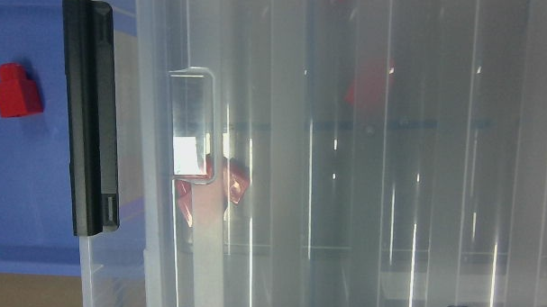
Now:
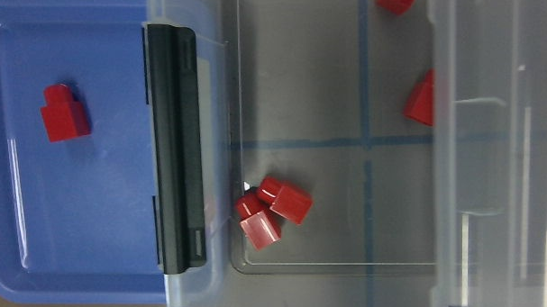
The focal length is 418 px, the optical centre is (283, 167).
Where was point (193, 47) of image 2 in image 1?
[109, 20]
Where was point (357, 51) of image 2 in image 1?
[299, 38]
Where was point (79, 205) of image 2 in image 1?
[31, 180]
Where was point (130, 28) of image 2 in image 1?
hidden
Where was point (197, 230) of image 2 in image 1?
[110, 196]
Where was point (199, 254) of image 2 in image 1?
[111, 219]
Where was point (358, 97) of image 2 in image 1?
[300, 83]
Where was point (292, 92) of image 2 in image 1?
[236, 76]
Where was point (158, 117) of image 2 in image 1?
[71, 85]
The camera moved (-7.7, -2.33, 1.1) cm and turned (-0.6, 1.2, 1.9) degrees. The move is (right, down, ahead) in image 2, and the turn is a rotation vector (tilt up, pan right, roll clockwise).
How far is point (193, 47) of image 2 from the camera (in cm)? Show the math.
In image 1: (109, 20)
Lens distortion: small
With the camera's turn undone = (109, 20) rotated by (0.6, -1.2, -1.9) degrees = (93, 20)
Shift in x = 93 - 193 = -100 px
Pixels from centre = 93 - 283 = -190 px
Depth = (focal length × move right - pixels from centre × move ahead) / shift = (418 × (-7.7) - (-190) × 1.1) / (-100) = (-3218.6 - (-209)) / (-100) = -3009.6 / (-100) = 30.1 cm
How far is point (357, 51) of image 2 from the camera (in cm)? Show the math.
In image 1: (299, 38)
Lens distortion: small
With the camera's turn undone = (299, 38) rotated by (0.6, -1.2, -1.9) degrees = (286, 33)
Shift in x = 286 - 357 = -71 px
Pixels from centre = 286 - 283 = 3 px
Depth = (focal length × move right - pixels from centre × move ahead) / shift = (418 × (-7.7) - 3 × 1.1) / (-71) = (-3218.6 - 3.3) / (-71) = -3221.9 / (-71) = 45.4 cm
